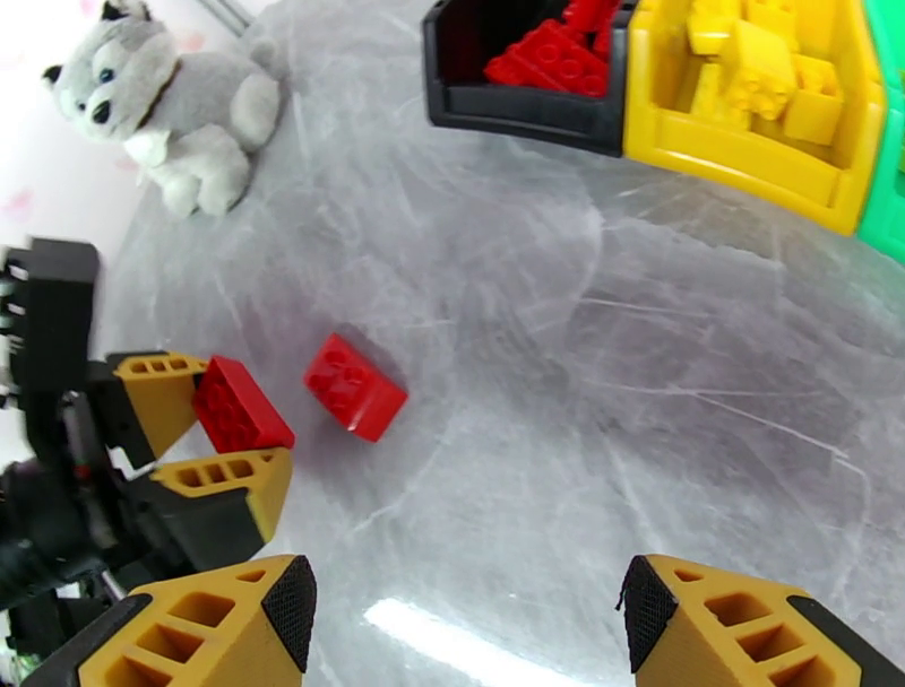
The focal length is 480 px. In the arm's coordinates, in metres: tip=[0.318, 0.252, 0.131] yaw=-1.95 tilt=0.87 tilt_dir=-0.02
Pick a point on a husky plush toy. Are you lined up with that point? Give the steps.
Husky plush toy: at (190, 115)
Going straight down, the gripper lands at: (575, 536)
Offset right in the picture ≈ -0.249 m
Offset up in the picture ≈ 0.288 m
Picture right, in the arm's axes = (cos(yaw), sin(yaw)) = (cos(-1.95), sin(-1.95)) = (-0.370, -0.929)
Picture up, in the arm's axes = (-sin(yaw), cos(yaw)) = (0.929, -0.370)
Move = offset right × picture right + offset up × picture up = -0.249 × (-0.370, -0.929) + 0.288 × (0.929, -0.370) = (0.360, 0.125) m
New position = tip + move = (0.318, 0.252) + (0.360, 0.125) = (0.678, 0.377) m
Distance to move = √(0.360² + 0.125²) = 0.381 m
Lined up (within 0.02 m)? 0.381 ≥ 0.02, so no
